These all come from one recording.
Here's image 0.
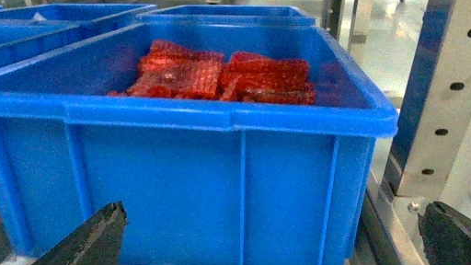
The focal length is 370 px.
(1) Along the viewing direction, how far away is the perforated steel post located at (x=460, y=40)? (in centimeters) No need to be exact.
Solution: 31 centimetres
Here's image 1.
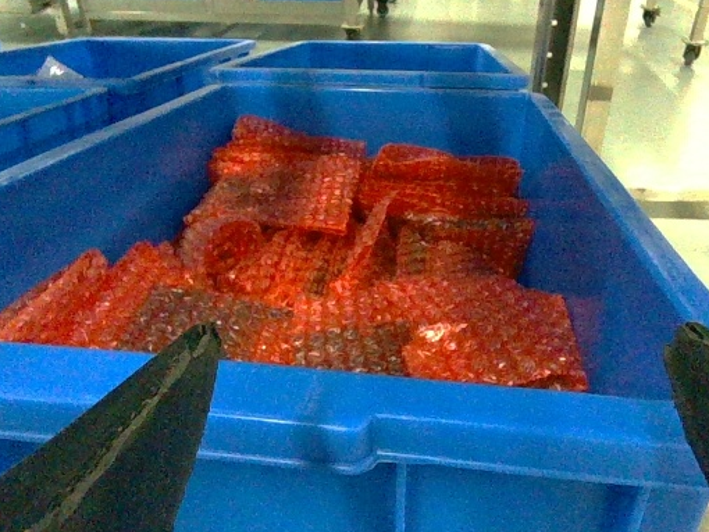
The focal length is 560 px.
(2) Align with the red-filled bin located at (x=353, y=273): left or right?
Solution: Left
